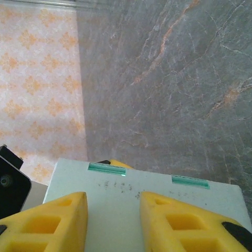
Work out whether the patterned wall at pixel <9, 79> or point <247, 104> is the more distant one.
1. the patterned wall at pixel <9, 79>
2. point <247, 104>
1. the patterned wall at pixel <9, 79>
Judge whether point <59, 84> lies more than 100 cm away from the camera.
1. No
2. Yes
1. No
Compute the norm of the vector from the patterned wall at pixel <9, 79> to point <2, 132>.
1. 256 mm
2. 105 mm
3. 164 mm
3. 164 mm
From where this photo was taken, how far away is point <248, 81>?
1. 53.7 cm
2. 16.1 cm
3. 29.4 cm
2. 16.1 cm
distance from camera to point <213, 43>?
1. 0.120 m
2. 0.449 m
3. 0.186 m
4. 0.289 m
3. 0.186 m
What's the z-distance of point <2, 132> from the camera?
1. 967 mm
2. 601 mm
2. 601 mm
